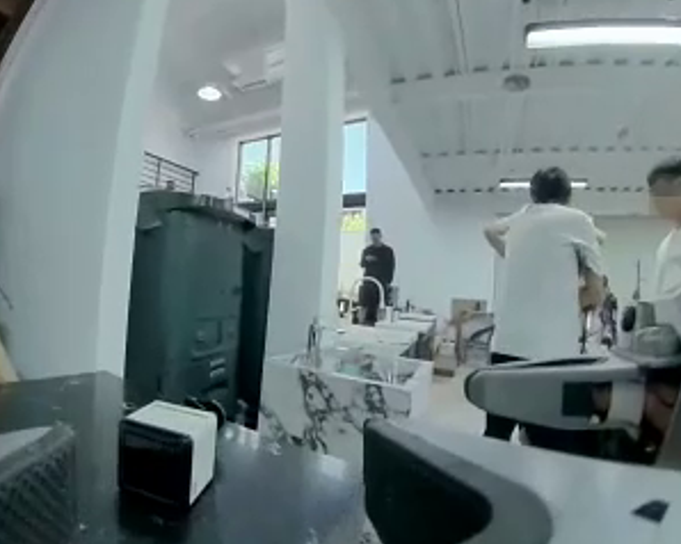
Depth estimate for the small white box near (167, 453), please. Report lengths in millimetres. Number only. 226
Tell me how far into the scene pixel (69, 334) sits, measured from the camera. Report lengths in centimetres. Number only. 72.6
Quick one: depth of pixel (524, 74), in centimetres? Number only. 224.8
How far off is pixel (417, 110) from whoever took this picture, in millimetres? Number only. 3426
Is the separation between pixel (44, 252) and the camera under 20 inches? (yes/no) no
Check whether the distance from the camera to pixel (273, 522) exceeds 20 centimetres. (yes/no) yes
